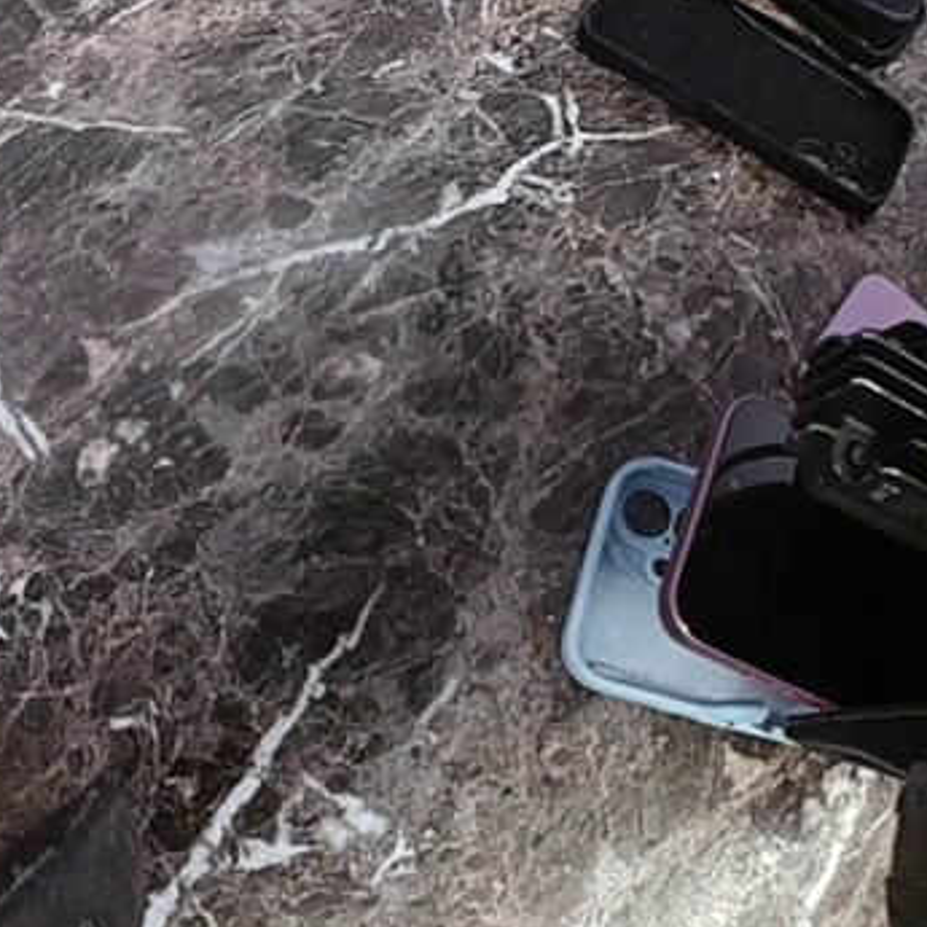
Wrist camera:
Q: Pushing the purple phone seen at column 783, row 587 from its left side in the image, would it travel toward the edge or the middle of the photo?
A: the edge
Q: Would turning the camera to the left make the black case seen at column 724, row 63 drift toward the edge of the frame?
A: yes
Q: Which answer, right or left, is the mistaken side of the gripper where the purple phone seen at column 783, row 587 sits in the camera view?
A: left
